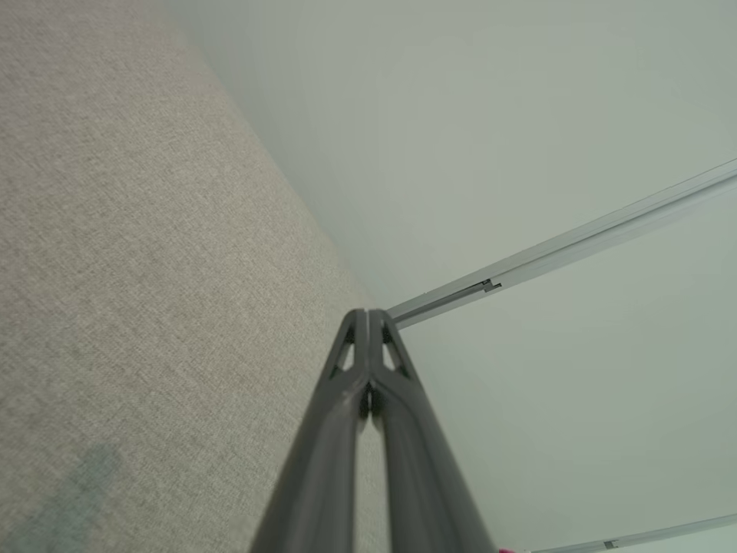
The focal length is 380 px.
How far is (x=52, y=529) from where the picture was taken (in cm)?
11.6

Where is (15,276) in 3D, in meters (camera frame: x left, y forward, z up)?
(0.126, 0.132, 0.000)

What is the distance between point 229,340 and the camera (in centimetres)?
20.2

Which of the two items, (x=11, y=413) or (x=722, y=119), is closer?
(x=11, y=413)

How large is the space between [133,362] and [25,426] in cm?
4.2

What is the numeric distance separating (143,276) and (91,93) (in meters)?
0.104

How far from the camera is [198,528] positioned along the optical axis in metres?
0.154

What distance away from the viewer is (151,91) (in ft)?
0.752

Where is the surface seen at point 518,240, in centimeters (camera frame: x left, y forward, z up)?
(-20.3, 51.0, 4.9)

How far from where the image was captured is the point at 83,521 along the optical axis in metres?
0.123

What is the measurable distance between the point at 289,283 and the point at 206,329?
0.082 meters

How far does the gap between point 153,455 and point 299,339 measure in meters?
0.113

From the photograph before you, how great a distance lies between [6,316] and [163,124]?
0.476 ft

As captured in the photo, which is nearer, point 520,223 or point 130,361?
point 130,361

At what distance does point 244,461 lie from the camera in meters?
0.182

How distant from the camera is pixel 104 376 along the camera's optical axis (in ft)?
0.475

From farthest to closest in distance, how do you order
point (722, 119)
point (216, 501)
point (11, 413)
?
point (722, 119)
point (216, 501)
point (11, 413)

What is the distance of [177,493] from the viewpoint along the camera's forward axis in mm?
152

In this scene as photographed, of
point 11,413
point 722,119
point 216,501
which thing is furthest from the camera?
point 722,119

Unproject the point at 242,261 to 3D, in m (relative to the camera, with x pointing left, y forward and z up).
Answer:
(0.078, 0.235, 0.009)

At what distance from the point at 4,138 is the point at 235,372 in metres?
0.141

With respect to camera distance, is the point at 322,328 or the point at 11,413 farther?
the point at 322,328

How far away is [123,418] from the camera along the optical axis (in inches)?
5.73
